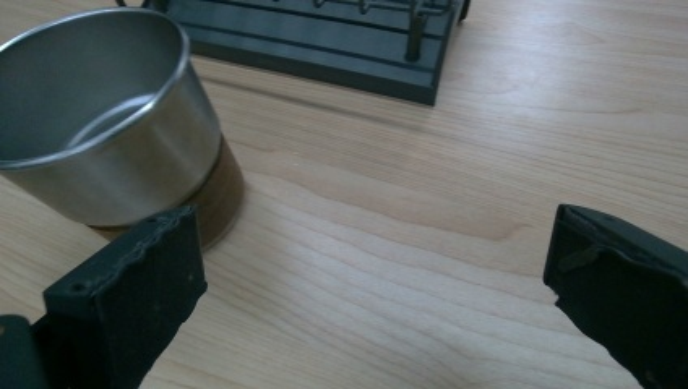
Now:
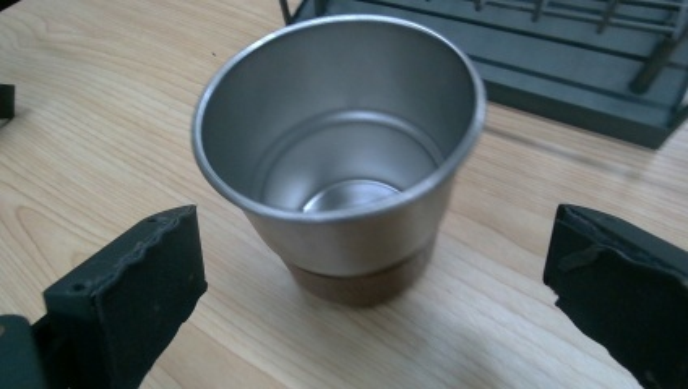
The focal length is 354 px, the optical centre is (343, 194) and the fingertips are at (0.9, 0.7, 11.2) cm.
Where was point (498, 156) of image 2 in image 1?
[311, 124]
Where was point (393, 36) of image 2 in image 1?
[147, 25]
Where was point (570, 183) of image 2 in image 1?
[365, 139]
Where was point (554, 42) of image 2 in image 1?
[335, 22]
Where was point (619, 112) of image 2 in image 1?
[399, 78]
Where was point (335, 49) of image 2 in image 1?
[107, 39]
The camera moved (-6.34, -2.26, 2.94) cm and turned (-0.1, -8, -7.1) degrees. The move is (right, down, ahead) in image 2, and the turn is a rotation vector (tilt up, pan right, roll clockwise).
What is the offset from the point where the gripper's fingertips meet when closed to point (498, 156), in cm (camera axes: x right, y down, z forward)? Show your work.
In image 1: (311, 124)
Lens distortion: small
With the camera's turn undone = (311, 124) rotated by (0.1, 8, 7.1) degrees = (369, 123)
Disparity in x = 369 − 498 = -129 px
Pixels from centre = 369 − 343 = 26 px
Depth = (focal length × move right − pixels from centre × move ahead) / disparity = (354 × (-6.34) − 26 × 2.94) / (-129) = (-2244.36 − 76.44) / (-129) = -2320.8 / (-129) = 18.0 cm
Right of the camera = (x − centre x) × depth / focal length = (498 − 343) × 18.0 / 354 = 7.9 cm
Down from the camera = (y − centre y) × depth / focal length = (156 − 194) × 18.0 / 354 = -1.9 cm
Offset = (right, down, depth) − fingertips = (7.9, -1.9, 18.0) − (0.9, 0.7, 11.2) = (7.0, -2.6, 6.8) cm
Between the fingers? no
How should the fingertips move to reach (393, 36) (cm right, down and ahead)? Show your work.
In image 1: (147, 25)
Lens distortion: small
With the camera's turn undone = (147, 25) rotated by (0.1, 8, 7.1) degrees = (228, 16)
Disparity in x = 228 − 393 = -165 px
Pixels from centre = 228 − 343 = -115 px
Depth = (focal length × move right − pixels from centre × move ahead) / disparity = (354 × (-6.34) − (-115) × 2.94) / (-165) = (-2244.36 − (-338.1)) / (-165) = -1906.26 / (-165) = 11.6 cm
Right of the camera = (x − centre x) × depth / focal length = (393 − 343) × 11.6 / 354 = 1.6 cm
Down from the camera = (y − centre y) × depth / focal length = (36 − 194) × 11.6 / 354 = -5.2 cm
Offset = (right, down, depth) − fingertips = (1.6, -5.2, 11.6) − (0.9, 0.7, 11.2) = (0.7, -5.9, 0.4) cm
Between the fingers? no
